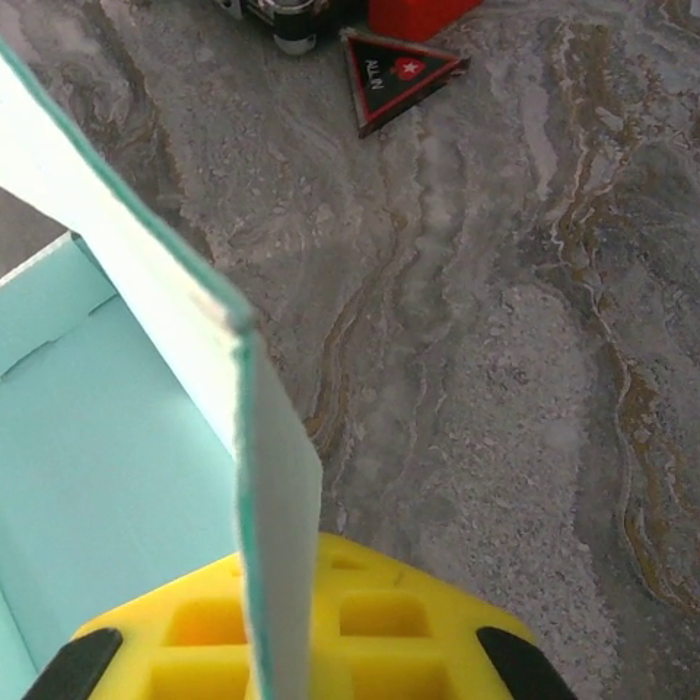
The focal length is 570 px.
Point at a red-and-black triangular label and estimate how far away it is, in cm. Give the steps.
Location: (395, 73)
Edge pixels: (351, 83), (467, 63)
Apparent size = √((467 − 351)² + (83 − 63)²) = 118 px
Actual size ≈ 5.9 cm
Depth = focal length × actual size / apparent size = 570 × 5.9 / 118 = 28.5 cm
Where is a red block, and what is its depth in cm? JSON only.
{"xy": [409, 21], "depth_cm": 27.8}
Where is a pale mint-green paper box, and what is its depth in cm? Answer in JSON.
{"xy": [91, 436], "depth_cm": 22.4}
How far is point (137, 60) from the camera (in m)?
0.313
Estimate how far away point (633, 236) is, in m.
0.242
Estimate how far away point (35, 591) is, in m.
0.206
